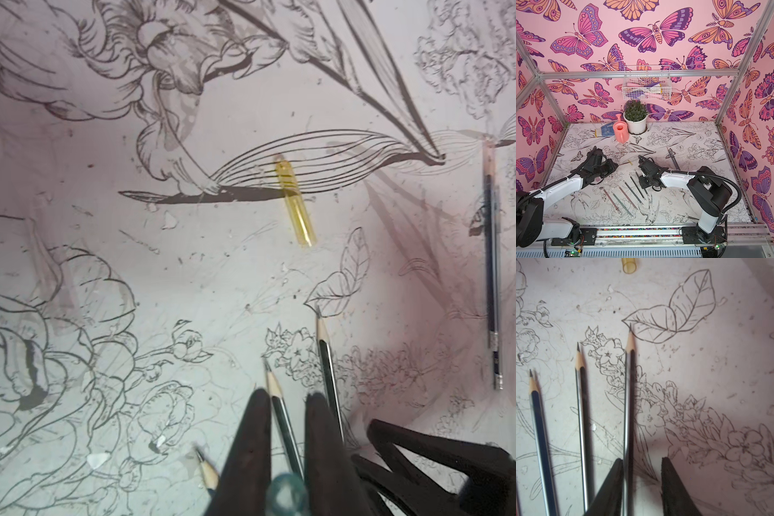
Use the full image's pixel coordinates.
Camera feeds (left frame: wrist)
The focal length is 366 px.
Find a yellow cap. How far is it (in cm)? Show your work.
Position in the image: (295, 200)
Edge pixels: (279, 154), (309, 246)
Apparent size = √((309 - 279)² + (246 - 154)²) = 97 px
Actual size ≈ 5.4 cm
Distance from the camera = focal length · actual size / apparent size = 366 · 5.4 / 97 = 20.4 cm
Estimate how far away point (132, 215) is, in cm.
15.4
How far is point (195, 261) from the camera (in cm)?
17.2
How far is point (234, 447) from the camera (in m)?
0.074
